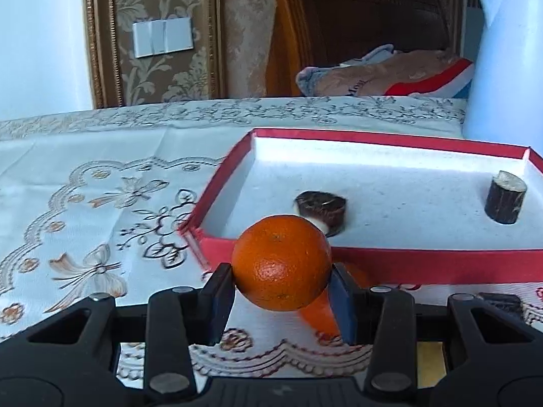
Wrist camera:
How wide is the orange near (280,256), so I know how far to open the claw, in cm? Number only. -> 4.0
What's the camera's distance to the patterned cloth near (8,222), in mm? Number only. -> 285
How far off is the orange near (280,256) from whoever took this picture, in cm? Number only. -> 14.0
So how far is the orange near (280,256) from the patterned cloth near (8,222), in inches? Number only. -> 11.5
